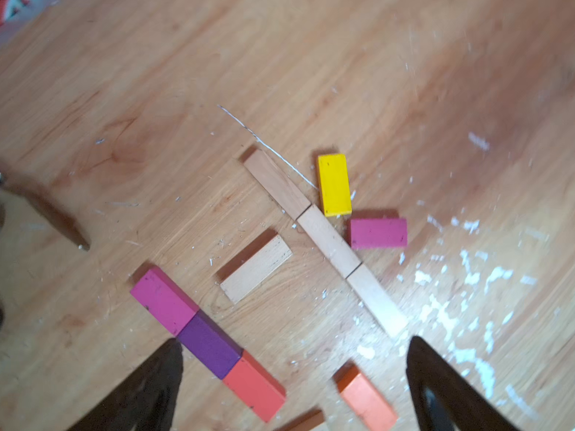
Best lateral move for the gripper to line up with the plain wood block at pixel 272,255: left.
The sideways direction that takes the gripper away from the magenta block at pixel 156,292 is right.
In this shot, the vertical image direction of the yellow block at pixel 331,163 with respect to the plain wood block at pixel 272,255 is up.
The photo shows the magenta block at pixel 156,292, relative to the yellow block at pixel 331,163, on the left.
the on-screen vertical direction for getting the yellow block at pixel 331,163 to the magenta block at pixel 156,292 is down
